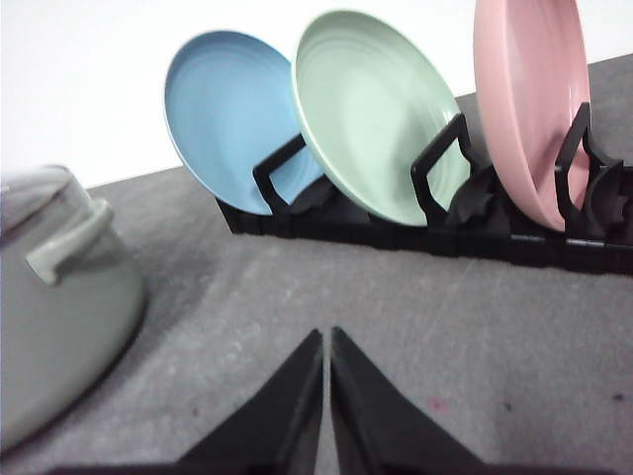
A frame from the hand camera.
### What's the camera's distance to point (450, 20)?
About 24.7 inches.

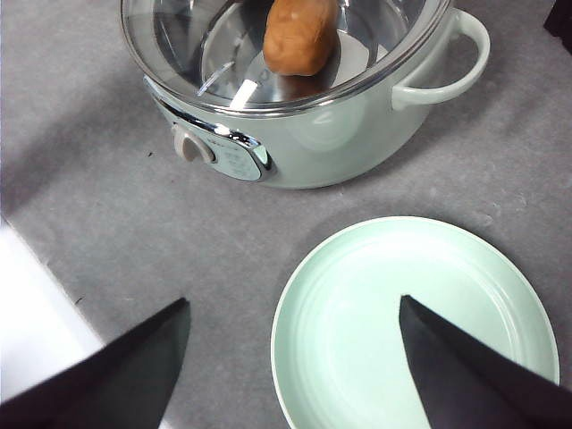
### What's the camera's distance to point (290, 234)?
About 14.4 inches.

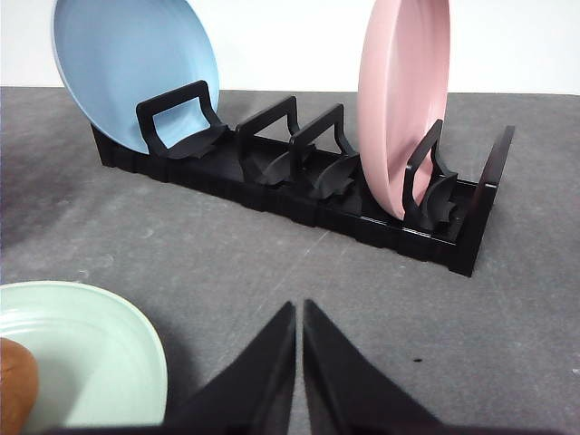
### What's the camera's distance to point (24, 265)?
About 12.7 inches.

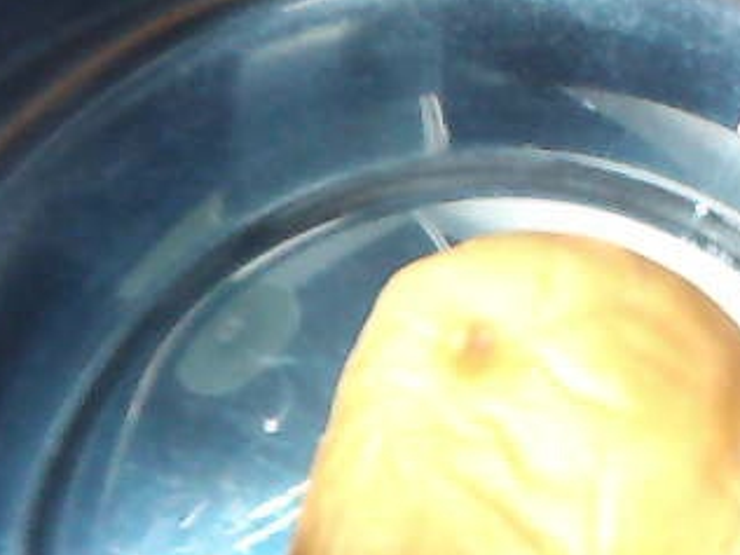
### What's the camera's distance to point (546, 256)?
About 3.7 inches.

